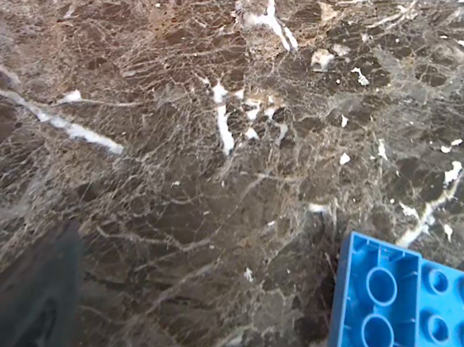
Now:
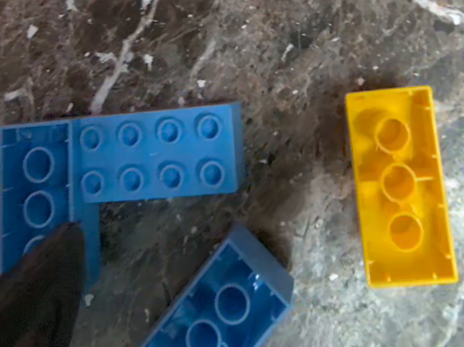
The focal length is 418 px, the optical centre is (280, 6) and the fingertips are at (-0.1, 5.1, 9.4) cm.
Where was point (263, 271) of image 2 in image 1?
out of view
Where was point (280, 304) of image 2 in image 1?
out of view
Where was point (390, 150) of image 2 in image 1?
out of view
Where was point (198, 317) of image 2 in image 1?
out of view
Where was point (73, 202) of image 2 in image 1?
[417, 342]
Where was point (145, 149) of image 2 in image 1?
out of view
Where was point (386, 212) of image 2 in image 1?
out of view
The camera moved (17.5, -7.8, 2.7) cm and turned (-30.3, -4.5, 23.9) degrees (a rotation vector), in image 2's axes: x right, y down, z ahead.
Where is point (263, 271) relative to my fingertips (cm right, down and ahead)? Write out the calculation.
Match in image 1: out of view, so can't triangulate
Depth ≈ 15.3 cm
Right of the camera ≈ -0.6 cm
Down from the camera ≈ 9.1 cm
Offset = (right, down, depth) - fingertips = (-0.6, 9.1, 15.3) - (-0.1, 5.1, 9.4) = (-0.5, 4.0, 5.9) cm
Between the fingers? no
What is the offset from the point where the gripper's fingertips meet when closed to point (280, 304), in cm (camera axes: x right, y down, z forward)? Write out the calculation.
Match in image 1: out of view, so can't triangulate
Depth ≈ 15.3 cm
Right of the camera ≈ 0.0 cm
Down from the camera ≈ 10.3 cm
Offset = (right, down, depth) - fingertips = (0.0, 10.3, 15.3) - (-0.1, 5.1, 9.4) = (0.1, 5.2, 5.9) cm
Between the fingers? no
